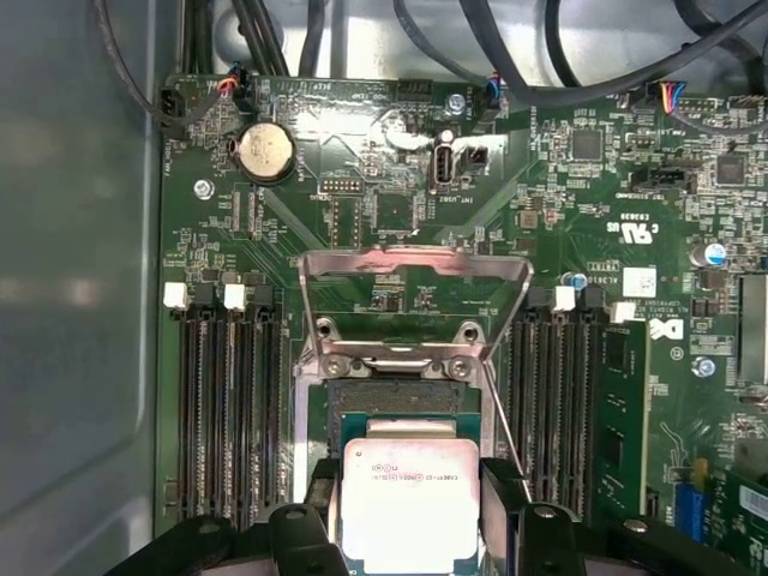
Working left-to-right across the frame, which of the round coin battery at column 264, row 151 and the cpu gets handled last, the cpu or the round coin battery at column 264, row 151?
Answer:
The cpu.
If the round coin battery at column 264, row 151 and the cpu swapped places, on which side of the cpu would the round coin battery at column 264, row 151 then be in the image, right or left?
Answer:
Right.
A graduated filter darkens the photo progressively toward its bottom edge. Which of the round coin battery at column 264, row 151 or the cpu gets darkened more?
Answer:
The cpu.
If the image is read out row by row starting from the top, is the round coin battery at column 264, row 151 reached before the cpu?
Answer:
Yes.
